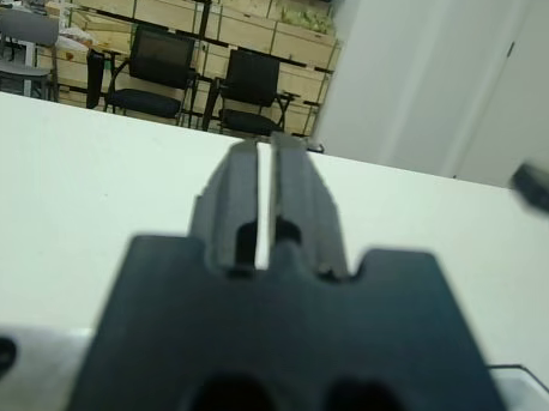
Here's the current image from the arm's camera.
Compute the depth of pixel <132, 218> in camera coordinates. 33.4 centimeters.
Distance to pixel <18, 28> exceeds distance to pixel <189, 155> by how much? 143.1 centimeters.
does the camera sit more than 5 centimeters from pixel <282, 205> Yep.
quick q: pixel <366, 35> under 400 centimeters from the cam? Yep.
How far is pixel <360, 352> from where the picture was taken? 5.1 centimeters.
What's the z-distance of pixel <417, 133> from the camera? 274.9 centimeters.
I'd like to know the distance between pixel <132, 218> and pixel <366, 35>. 268.4 centimeters.
